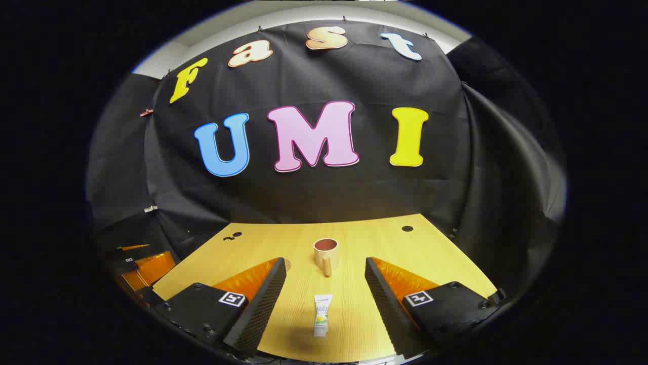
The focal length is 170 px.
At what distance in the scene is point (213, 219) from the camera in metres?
0.813

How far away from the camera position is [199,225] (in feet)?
2.548

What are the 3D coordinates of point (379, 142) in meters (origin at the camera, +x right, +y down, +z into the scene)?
(0.230, -0.211, 0.636)

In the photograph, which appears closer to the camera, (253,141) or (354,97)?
(354,97)

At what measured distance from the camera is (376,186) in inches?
28.03

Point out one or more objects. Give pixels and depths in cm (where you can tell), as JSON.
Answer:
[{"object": "coaster", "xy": [287, 263]}, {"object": "cup", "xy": [325, 253], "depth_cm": 44.1}, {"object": "small white toothpaste tube", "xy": [322, 315]}, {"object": "desktop", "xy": [374, 238], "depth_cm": 61.6}]

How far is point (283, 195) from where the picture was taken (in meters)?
0.749

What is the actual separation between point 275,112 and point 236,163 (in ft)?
1.024

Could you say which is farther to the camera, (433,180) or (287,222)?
(287,222)

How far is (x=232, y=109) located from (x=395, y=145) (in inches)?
29.33

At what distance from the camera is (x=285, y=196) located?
29.60 inches

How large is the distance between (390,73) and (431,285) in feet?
2.624

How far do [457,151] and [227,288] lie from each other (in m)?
0.953

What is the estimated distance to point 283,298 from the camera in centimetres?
34.7

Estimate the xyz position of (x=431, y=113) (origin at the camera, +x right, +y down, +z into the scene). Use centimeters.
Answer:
(49.1, -38.1, 55.9)

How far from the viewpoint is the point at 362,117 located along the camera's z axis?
598 millimetres

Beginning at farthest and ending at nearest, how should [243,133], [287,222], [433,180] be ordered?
1. [287,222]
2. [433,180]
3. [243,133]

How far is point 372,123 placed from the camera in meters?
0.607
